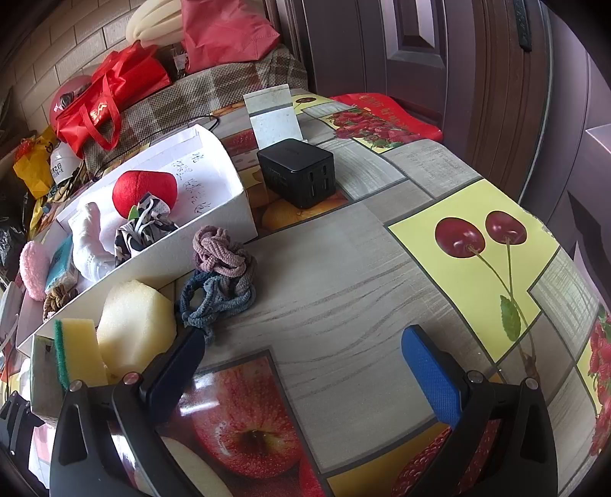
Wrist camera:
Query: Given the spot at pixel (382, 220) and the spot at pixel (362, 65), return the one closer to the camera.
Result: The spot at pixel (382, 220).
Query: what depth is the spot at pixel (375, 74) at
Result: Roughly 20.6 in.
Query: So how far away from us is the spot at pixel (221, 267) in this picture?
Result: Roughly 4.9 in.
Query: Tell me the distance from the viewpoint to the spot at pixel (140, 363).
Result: Roughly 3.7 in.
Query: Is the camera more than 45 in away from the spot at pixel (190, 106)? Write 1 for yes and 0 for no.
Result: 0
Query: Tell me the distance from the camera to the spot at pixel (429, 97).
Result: Roughly 15.9 in.
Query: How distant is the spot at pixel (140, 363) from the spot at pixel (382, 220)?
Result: Roughly 7.1 in.
